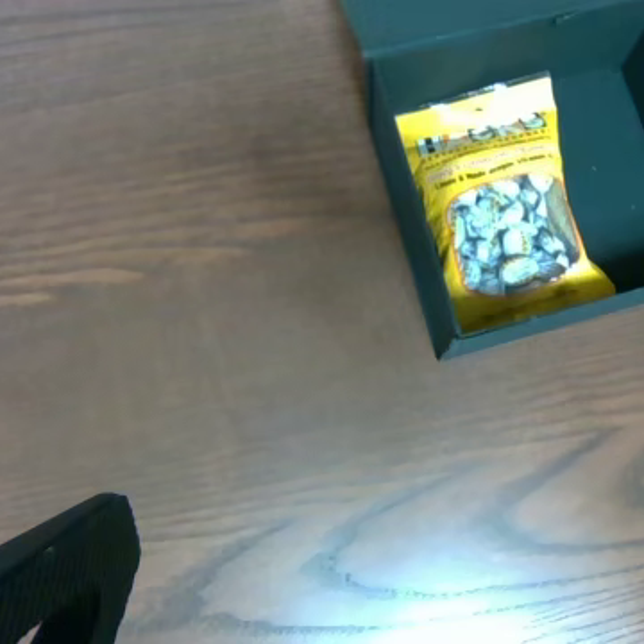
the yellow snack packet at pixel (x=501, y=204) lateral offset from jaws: right by 7 cm
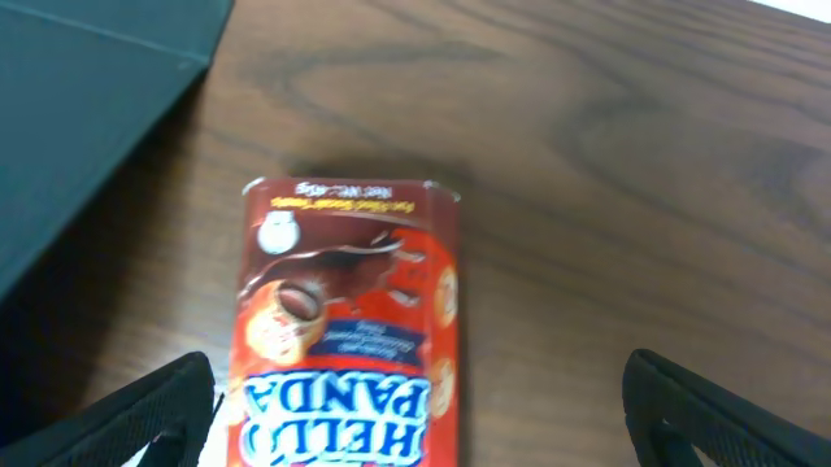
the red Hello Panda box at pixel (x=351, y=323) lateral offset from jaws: left by 2 cm
